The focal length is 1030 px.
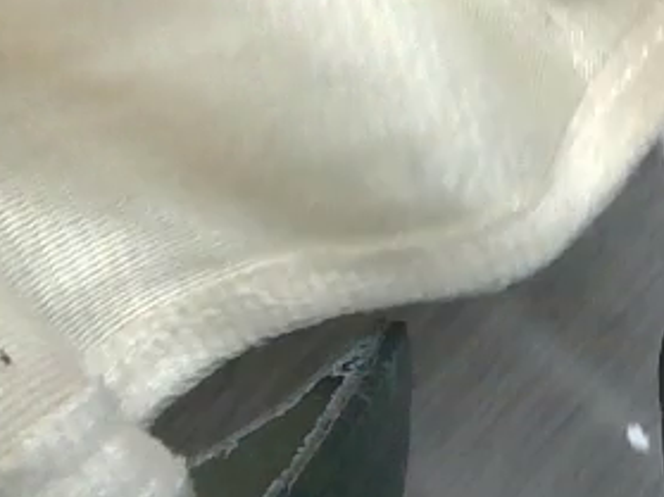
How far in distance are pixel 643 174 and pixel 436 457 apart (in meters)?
0.08

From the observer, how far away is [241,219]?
0.439 ft

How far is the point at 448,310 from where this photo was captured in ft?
0.70

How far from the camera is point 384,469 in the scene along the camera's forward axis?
126mm

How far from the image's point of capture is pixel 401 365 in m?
0.14

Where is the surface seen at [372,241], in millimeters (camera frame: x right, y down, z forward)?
(6, -1, 135)

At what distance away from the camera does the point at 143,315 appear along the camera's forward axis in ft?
0.44

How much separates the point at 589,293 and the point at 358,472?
0.377ft

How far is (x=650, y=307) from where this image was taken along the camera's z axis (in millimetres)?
206

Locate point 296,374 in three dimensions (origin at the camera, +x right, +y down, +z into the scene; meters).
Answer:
(-0.006, 0.025, 0.210)

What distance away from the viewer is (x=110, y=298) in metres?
0.13

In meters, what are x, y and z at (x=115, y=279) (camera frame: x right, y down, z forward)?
(-0.025, 0.004, 0.134)

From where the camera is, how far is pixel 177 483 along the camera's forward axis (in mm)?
94

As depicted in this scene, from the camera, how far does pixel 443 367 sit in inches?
8.15
